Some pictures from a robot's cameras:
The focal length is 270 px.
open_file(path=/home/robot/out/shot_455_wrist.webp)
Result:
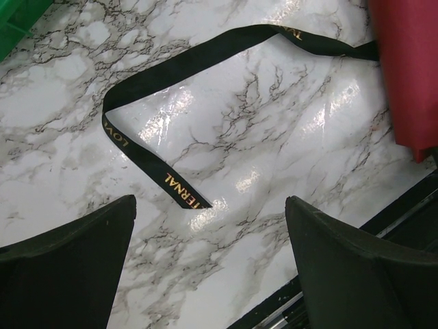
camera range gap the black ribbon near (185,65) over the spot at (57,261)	202 millimetres
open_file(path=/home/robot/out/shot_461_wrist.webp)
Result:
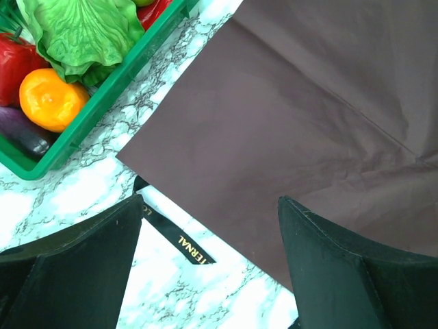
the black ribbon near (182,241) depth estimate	385 millimetres
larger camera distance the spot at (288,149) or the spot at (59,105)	the spot at (288,149)
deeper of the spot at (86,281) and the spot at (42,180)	the spot at (42,180)
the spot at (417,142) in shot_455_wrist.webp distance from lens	281 millimetres
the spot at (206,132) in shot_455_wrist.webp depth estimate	296 millimetres
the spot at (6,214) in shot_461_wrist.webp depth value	383 millimetres
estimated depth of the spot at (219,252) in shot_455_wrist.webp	324 millimetres
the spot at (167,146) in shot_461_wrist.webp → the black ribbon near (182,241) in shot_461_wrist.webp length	139 millimetres
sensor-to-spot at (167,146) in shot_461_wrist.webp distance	392 millimetres
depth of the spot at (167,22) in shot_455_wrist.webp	272 millimetres
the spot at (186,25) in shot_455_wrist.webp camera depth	274 millimetres
